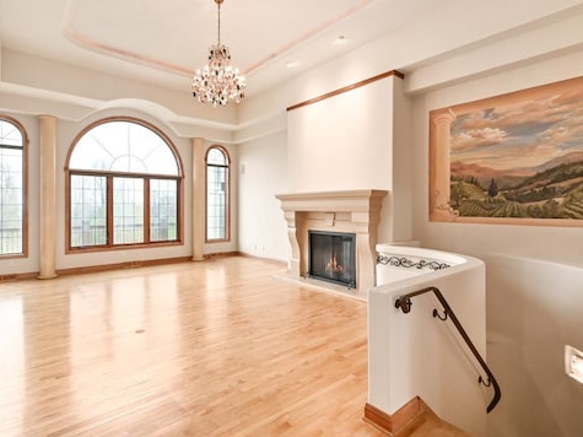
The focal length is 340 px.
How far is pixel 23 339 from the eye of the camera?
143 inches

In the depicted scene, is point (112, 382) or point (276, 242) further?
point (276, 242)

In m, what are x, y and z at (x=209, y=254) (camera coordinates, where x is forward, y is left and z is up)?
(9.46, 2.34, -1.01)

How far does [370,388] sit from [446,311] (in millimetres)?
858

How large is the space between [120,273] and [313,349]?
5.38 meters

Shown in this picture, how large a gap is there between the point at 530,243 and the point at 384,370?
3468 mm

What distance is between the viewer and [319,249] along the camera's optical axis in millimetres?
6948

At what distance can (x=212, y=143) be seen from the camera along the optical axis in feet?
31.1

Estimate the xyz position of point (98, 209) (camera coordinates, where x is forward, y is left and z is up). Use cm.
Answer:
(758, 452, 22)

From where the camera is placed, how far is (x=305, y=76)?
6.98 meters

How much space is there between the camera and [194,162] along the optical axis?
8942 mm

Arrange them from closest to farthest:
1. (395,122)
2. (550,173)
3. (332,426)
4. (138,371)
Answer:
1. (332,426)
2. (138,371)
3. (550,173)
4. (395,122)

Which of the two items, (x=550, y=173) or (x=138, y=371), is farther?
(x=550, y=173)

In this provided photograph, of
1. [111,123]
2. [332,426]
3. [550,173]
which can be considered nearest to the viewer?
[332,426]

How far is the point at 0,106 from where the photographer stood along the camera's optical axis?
586cm

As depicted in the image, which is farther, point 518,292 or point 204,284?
point 204,284

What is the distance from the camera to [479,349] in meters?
3.57

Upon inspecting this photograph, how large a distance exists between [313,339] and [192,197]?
20.2ft

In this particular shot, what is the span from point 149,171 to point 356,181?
5.26m

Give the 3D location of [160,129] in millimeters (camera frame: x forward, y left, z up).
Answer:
(8394, 3390, 2288)

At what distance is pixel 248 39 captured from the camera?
5.60m

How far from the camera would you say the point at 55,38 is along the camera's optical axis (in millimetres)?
5135

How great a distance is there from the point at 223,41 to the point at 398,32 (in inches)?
111
